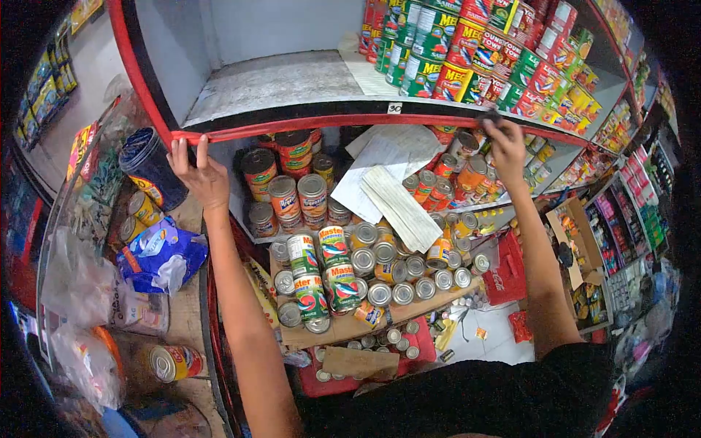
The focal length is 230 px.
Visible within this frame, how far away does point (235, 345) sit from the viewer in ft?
0.758

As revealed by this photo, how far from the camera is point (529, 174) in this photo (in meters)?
0.739

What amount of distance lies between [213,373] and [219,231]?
234mm

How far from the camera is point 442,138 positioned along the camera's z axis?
21.33 inches

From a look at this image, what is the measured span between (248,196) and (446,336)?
1.392 metres

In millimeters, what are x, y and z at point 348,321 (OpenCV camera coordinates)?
(2, 240, 479)

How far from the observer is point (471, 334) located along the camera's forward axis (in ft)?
3.934

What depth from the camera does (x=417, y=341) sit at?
31.43 inches

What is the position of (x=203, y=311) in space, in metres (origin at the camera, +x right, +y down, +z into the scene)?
(-0.236, 0.155, 0.288)

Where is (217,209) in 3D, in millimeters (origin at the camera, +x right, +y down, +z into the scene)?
(-213, -13, 323)

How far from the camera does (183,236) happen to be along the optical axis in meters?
0.283

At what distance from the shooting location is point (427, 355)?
2.483 feet

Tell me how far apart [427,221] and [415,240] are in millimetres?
54

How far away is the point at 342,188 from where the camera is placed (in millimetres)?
509

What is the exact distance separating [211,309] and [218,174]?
22.0cm

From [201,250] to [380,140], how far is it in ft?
1.490

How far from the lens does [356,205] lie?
1.639ft
